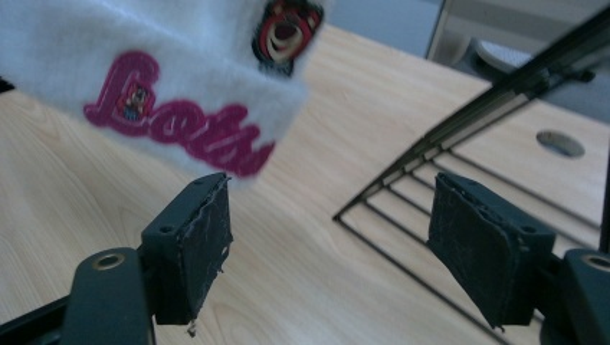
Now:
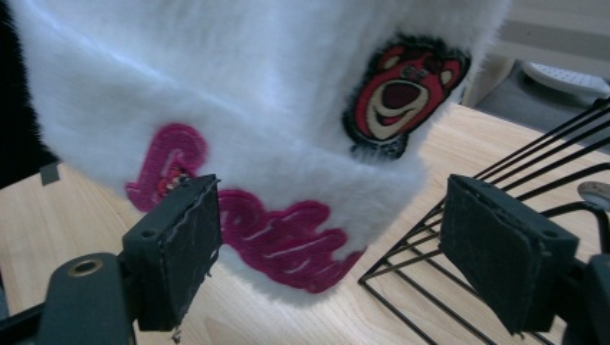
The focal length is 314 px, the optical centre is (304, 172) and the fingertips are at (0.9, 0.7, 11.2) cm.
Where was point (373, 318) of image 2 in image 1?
[348, 251]
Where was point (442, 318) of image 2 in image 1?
[417, 251]
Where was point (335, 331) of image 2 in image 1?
[310, 265]
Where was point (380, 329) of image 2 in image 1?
[356, 262]
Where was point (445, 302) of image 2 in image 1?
[419, 235]
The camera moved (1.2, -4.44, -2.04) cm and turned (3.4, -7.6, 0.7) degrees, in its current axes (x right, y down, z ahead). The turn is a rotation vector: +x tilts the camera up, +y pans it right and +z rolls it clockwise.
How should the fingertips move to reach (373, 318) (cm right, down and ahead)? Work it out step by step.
Match in image 1: (348, 251)
Lens distortion: small
Without the rotation = (348, 251) rotated by (-3.4, 7.6, -0.7) degrees = (394, 273)
Shift in y = 273 - 318 = -45 px
Pixels from centre = 273 - 172 = 101 px
Depth = (focal length * move down - pixels from centre * move ahead) / shift = (314 * (-4.44) - 101 * (-2.04)) / (-45) = (-1394.16 - (-206.04)) / (-45) = -1188.12 / (-45) = 26.4 cm
Right of the camera = (x - centre x) * depth / focal length = (373 - 304) * 26.4 / 314 = 5.8 cm
Down from the camera = (y - centre y) * depth / focal length = (318 - 172) * 26.4 / 314 = 12.3 cm
From the fingertips = (right, down, depth) - fingertips = (5.8, 12.3, 26.4) - (0.9, 0.7, 11.2) = (4.9, 11.6, 15.2) cm
Would the fingertips close on that exact spot? no
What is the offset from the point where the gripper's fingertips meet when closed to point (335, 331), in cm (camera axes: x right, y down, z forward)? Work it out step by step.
Match in image 1: (310, 265)
Lens distortion: small
Without the rotation = (310, 265) rotated by (-3.4, 7.6, -0.7) degrees = (354, 287)
Shift in y = 287 - 331 = -44 px
Pixels from centre = 287 - 172 = 115 px
Depth = (focal length * move down - pixels from centre * move ahead) / shift = (314 * (-4.44) - 115 * (-2.04)) / (-44) = (-1394.16 - (-234.6)) / (-44) = -1159.56 / (-44) = 26.4 cm
Right of the camera ≈ 2.7 cm
Down from the camera ≈ 13.5 cm
From the fingertips = (right, down, depth) - fingertips = (2.7, 13.5, 26.4) - (0.9, 0.7, 11.2) = (1.8, 12.8, 15.2) cm
Would the fingertips close on that exact spot? no
